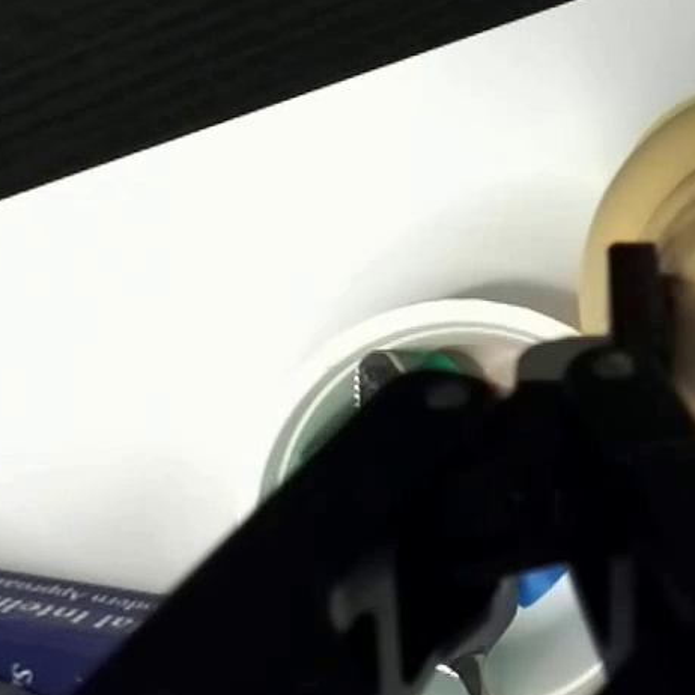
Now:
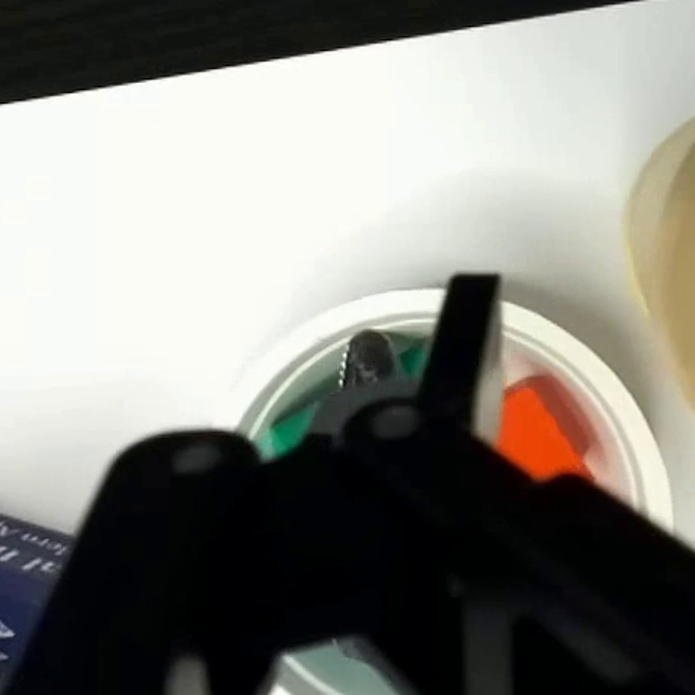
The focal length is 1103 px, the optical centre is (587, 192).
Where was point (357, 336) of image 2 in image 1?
[365, 358]
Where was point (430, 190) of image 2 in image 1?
[420, 209]
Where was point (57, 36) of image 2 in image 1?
[77, 127]
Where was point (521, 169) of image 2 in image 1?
[502, 175]
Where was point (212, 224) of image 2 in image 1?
[221, 276]
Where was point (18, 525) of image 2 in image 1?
[87, 588]
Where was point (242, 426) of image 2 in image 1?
[273, 459]
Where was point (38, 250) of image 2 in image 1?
[64, 327]
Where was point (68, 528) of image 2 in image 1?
[134, 584]
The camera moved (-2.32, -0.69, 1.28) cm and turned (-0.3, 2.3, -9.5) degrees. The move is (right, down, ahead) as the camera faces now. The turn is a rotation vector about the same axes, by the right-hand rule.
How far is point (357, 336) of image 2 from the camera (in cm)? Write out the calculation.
Same point in image 1: (365, 358)
Lens distortion: small
Corrected for the turn = (365, 358) rotated by (0.3, -2.3, 9.5) degrees = (295, 311)
Disparity in x = 295 − 357 = -62 px
Pixels from centre = 295 − 587 = -292 px
Depth = (focal length × move right − pixels from centre × move ahead) / disparity = (1103 × (-2.32) − (-292) × 1.28) / (-62) = (-2558.96 − (-373.76)) / (-62) = -2185.2 / (-62) = 35.2 cm
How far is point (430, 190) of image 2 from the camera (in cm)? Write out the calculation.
Same point in image 1: (420, 209)
Lens distortion: small
Corrected for the turn = (420, 209) rotated by (0.3, -2.3, 9.5) degrees = (375, 172)
Disparity in x = 375 − 430 = -55 px
Pixels from centre = 375 − 587 = -212 px
Depth = (focal length × move right − pixels from centre × move ahead) / disparity = (1103 × (-2.32) − (-212) × 1.28) / (-55) = (-2558.96 − (-271.36)) / (-55) = -2287.6 / (-55) = 41.6 cm
